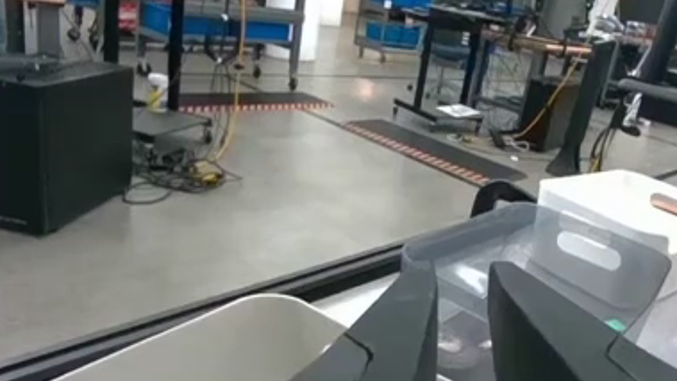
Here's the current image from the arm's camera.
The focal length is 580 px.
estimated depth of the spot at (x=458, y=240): 0.43 meters
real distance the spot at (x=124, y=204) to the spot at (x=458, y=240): 2.42 meters
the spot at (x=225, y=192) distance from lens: 2.91 meters
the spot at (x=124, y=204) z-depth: 2.63 meters
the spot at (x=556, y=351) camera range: 0.07 meters
